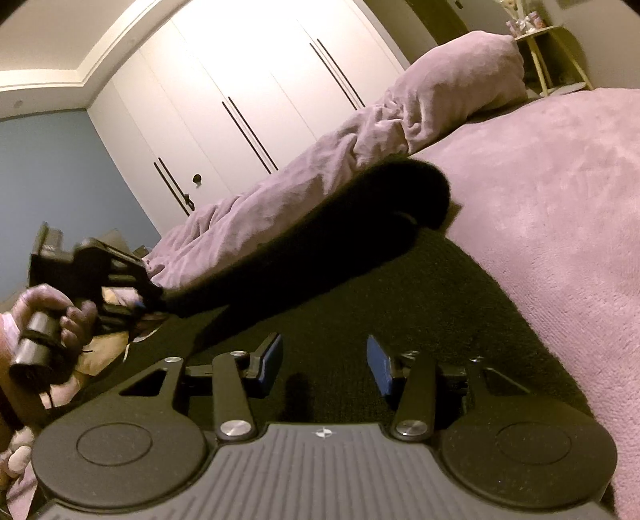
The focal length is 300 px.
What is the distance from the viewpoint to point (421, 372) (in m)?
0.08

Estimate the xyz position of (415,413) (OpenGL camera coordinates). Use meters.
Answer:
(0.021, -0.033, -0.061)

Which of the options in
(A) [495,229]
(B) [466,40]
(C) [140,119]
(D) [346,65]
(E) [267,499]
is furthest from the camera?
(C) [140,119]

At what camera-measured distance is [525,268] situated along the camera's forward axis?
0.12 meters

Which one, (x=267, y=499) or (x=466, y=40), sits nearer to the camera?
(x=267, y=499)

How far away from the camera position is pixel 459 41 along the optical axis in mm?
451

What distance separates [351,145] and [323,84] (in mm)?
1696

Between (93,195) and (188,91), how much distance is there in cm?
115.8

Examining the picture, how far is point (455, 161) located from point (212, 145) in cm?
225.0

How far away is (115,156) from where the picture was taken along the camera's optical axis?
7.155ft

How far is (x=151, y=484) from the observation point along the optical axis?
35 millimetres

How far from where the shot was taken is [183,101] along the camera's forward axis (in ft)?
6.51

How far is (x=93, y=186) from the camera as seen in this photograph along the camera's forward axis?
188.2 centimetres

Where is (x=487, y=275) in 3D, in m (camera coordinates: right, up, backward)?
(0.081, -0.003, -0.133)

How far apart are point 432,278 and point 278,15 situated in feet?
8.26

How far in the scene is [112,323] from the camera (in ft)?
0.90

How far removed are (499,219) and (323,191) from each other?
0.47m

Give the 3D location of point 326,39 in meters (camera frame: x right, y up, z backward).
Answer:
(0.015, 1.718, -1.740)

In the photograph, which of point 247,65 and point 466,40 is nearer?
point 466,40

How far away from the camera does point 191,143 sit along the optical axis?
213.2cm

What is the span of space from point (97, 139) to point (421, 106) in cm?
297.0

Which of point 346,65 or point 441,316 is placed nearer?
point 441,316

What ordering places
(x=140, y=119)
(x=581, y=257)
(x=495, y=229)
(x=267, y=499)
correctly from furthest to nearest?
(x=140, y=119) > (x=495, y=229) > (x=581, y=257) > (x=267, y=499)
